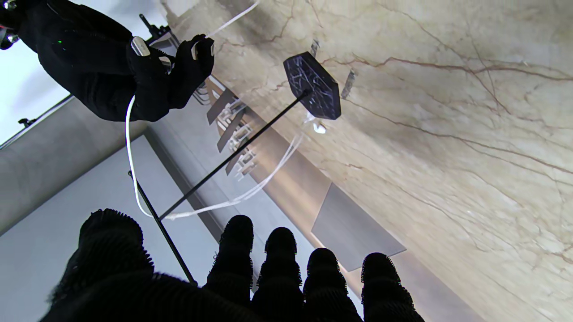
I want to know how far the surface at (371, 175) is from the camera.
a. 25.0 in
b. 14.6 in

b. 14.6 in

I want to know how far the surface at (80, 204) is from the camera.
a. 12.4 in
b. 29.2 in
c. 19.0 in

b. 29.2 in

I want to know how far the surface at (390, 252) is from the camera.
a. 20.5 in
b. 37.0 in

a. 20.5 in

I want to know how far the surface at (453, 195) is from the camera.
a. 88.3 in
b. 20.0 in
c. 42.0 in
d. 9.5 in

d. 9.5 in

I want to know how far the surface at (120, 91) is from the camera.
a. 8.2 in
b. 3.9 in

a. 8.2 in

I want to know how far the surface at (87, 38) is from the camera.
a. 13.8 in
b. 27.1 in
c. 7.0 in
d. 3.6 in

c. 7.0 in

